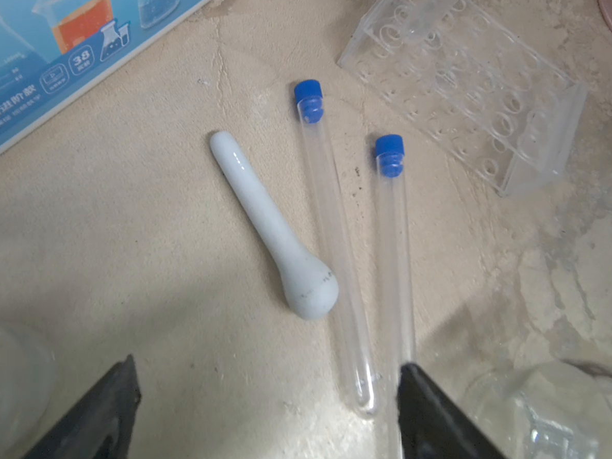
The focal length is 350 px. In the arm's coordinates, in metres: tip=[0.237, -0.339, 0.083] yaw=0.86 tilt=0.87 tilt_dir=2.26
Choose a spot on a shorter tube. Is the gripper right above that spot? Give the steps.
Shorter tube: pixel (349, 309)
Going straight down, the gripper lands at: (232, 368)
Gap right in the picture ≈ 0.056 m
Gap up in the picture ≈ 0.023 m
Picture right, in the arm's axes = (cos(yaw), sin(yaw)) = (cos(0.86), sin(0.86)) = (0.652, 0.758)
Picture up, in the arm's axes = (-sin(yaw), cos(yaw)) = (-0.758, 0.652)
Move = gap right · picture right + gap up · picture up = 0.056 · (0.652, 0.758) + 0.023 · (-0.758, 0.652) = (0.019, 0.057) m
Target = tip + move = (0.237, -0.339) + (0.019, 0.057) = (0.256, -0.282) m
Length of the move = √(0.019² + 0.057²) = 0.060 m
Lined up (within 0.02 m)? 0.060 ≥ 0.02, so no
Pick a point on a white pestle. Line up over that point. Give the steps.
White pestle: pixel (308, 277)
Going straight down, the gripper lands at: (232, 368)
Gap right in the picture ≈ 0.030 m
Gap up in the picture ≈ 0.035 m
Picture right, in the arm's axes = (cos(yaw), sin(yaw)) = (cos(0.86), sin(0.86)) = (0.652, 0.758)
Picture up, in the arm's axes = (-sin(yaw), cos(yaw)) = (-0.758, 0.652)
Move = gap right · picture right + gap up · picture up = 0.030 · (0.652, 0.758) + 0.035 · (-0.758, 0.652) = (-0.007, 0.046) m
Target = tip + move = (0.237, -0.339) + (-0.007, 0.046) = (0.230, -0.293) m
Length of the move = √((-0.007)² + 0.046²) = 0.047 m
Lined up to begin with (within 0.02 m)? 0.047 ≥ 0.02, so no
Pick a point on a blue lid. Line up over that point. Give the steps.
Blue lid: pixel (308, 95)
Going straight down, the gripper lands at: (232, 368)
Gap right in the picture ≈ 0.036 m
Gap up in the picture ≈ 0.130 m
Picture right, in the arm's axes = (cos(yaw), sin(yaw)) = (cos(0.86), sin(0.86)) = (0.652, 0.758)
Picture up, in the arm's axes = (-sin(yaw), cos(yaw)) = (-0.758, 0.652)
Move = gap right · picture right + gap up · picture up = 0.036 · (0.652, 0.758) + 0.130 · (-0.758, 0.652) = (-0.075, 0.112) m
Target = tip + move = (0.237, -0.339) + (-0.075, 0.112) = (0.162, -0.227) m
Length of the move = √((-0.075)² + 0.112²) = 0.135 m
Lined up to begin with (within 0.02 m)? 0.135 ≥ 0.02, so no
